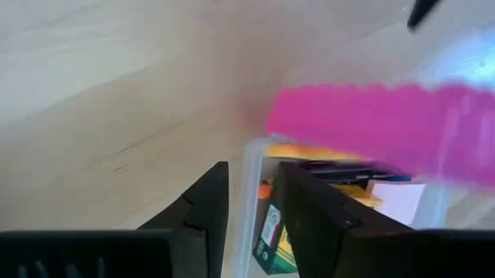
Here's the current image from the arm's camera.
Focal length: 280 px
Before approaching the yellow-green crayon box near (x=273, y=243), how far must I move horizontally and vertically to be lined up? Round it. -> The move is 3cm right and 11cm down.
Find the depth of the yellow-green crayon box near (x=273, y=243). Round it. -> Close to 22cm.
